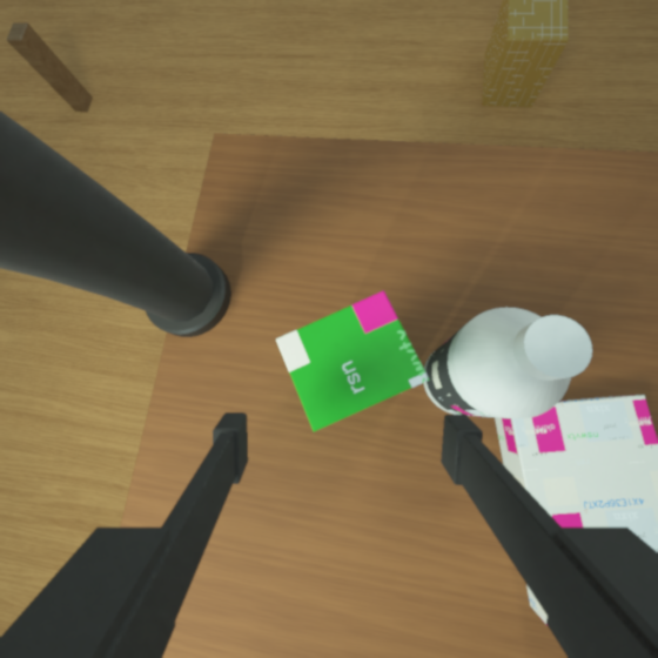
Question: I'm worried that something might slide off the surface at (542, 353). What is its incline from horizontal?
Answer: 0°

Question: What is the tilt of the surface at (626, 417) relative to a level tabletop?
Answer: 0°

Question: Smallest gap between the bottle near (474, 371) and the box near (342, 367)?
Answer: 1.0 in

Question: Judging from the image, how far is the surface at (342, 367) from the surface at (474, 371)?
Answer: 3.3 in

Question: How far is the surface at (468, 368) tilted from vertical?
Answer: 32°

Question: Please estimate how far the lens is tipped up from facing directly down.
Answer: 14°

